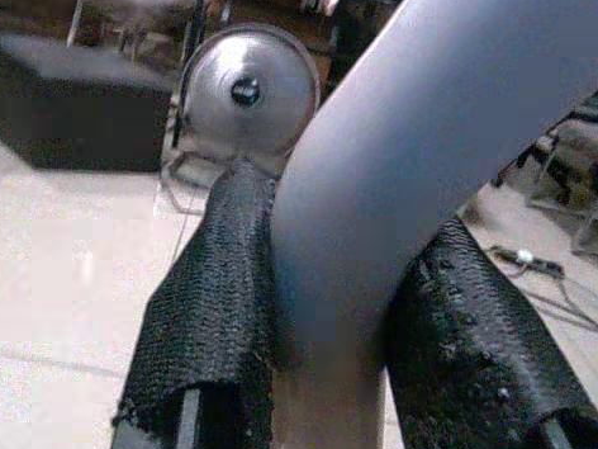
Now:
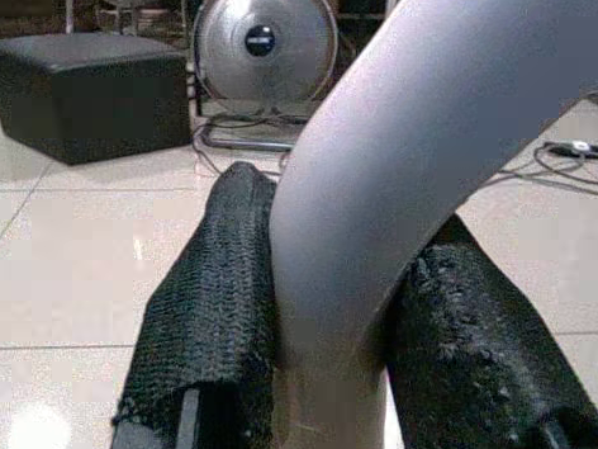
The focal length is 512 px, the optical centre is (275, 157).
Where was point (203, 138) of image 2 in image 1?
[171, 172]
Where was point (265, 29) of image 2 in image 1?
[253, 82]
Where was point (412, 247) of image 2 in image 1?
on the gripper
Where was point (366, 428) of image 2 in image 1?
on the gripper
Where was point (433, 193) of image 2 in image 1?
on the gripper
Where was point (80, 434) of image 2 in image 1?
out of view
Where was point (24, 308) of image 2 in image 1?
out of view
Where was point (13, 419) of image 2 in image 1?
out of view
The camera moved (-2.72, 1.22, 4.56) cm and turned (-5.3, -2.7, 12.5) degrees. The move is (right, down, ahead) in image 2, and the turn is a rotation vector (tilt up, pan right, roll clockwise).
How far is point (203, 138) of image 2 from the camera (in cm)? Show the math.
Same point in image 1: (171, 172)
Lens distortion: small
Without the rotation = (171, 172) rotated by (5.3, 2.7, -12.5) degrees = (196, 144)
Shift in x = 196 − 203 = -7 px, too small to triangulate
Depth ≈ 149.1 cm
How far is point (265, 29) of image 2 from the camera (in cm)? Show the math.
Same point in image 1: (253, 82)
Lens distortion: small
Without the rotation = (253, 82) rotated by (5.3, 2.7, -12.5) degrees = (256, 37)
Shift in x = 256 − 265 = -9 px, too small to triangulate
Depth ≈ 138.5 cm
